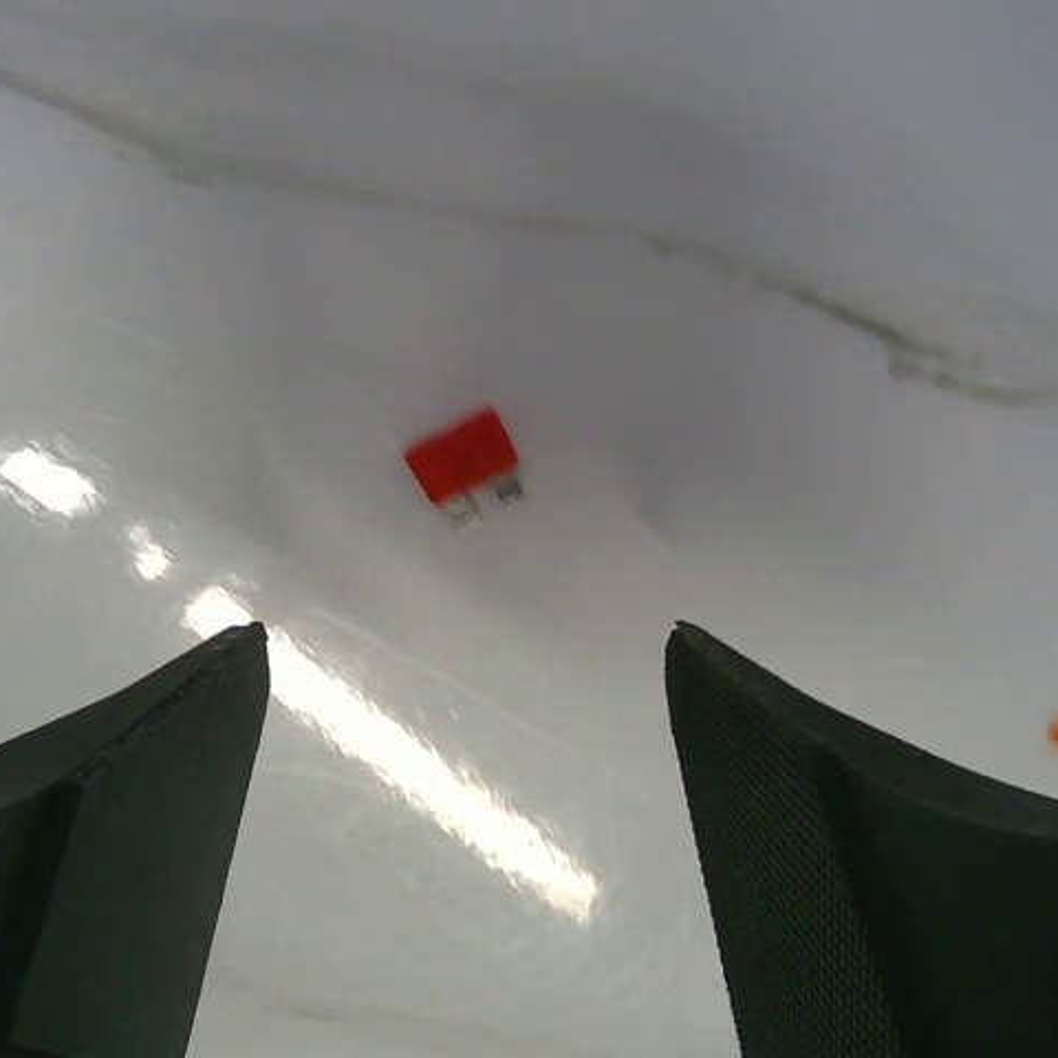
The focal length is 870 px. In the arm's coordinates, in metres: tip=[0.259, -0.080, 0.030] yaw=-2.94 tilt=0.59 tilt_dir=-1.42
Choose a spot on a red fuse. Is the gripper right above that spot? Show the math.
Red fuse: at (472, 457)
Spot straight below the gripper: (428, 588)
Error right in the picture ≈ 0.009 m
Error up in the picture ≈ 0.027 m
Picture right, in the arm's axes = (cos(yaw), sin(yaw)) = (cos(-2.94), sin(-2.94)) = (-0.980, -0.200)
Picture up, in the arm's axes = (-sin(yaw), cos(yaw)) = (0.200, -0.980)
Move = error right × picture right + error up × picture up = 0.009 × (-0.980, -0.200) + 0.027 × (0.200, -0.980) = (-0.003, -0.028) m
Target = tip + move = (0.259, -0.080) + (-0.003, -0.028) = (0.256, -0.108) m
Length of the move = √((-0.003)² + (-0.028)²) = 0.028 m
Lined up (within 0.02 m)? 0.028 ≥ 0.02, so no
